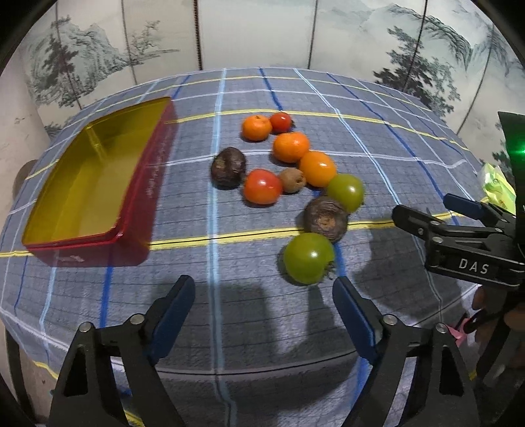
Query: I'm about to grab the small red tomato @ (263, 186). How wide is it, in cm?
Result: 3.5 centimeters
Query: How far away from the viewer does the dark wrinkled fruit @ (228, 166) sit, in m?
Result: 0.183 meters
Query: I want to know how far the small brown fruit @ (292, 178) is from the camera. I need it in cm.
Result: 18.1 centimeters
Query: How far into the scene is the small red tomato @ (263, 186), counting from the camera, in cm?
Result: 17.0 centimeters
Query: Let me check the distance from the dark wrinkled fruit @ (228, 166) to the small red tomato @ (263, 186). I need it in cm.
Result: 4.1 centimeters
